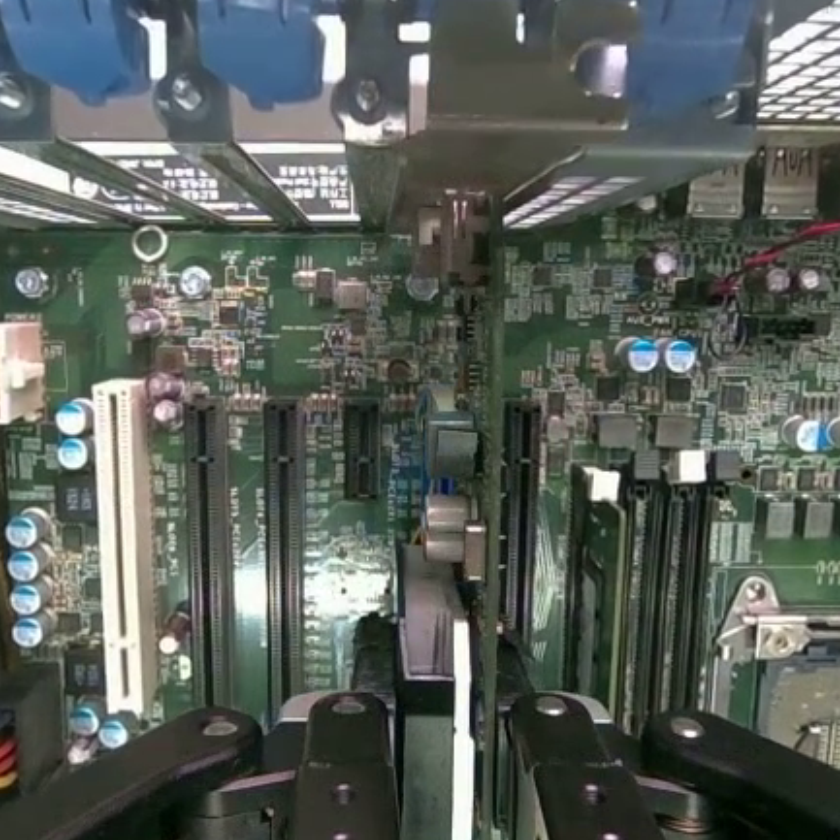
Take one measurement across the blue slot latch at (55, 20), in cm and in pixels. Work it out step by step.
Real size ≈ 1.2 cm
Edge pixels: (5, 32), (130, 3)
Apparent size = √((130 - 5)² + (32 - 3)²) = 128 px
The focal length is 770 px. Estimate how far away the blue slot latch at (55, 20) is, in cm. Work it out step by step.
Depth = focal length × real size / apparent size = 770 × 1.2 / 128 = 7.2 cm
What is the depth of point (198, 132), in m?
0.09
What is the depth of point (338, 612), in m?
0.21
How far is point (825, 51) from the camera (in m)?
0.11
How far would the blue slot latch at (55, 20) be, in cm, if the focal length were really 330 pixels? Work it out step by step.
Depth = focal length × real size / apparent size = 330 × 1.2 / 128 = 3.1 cm
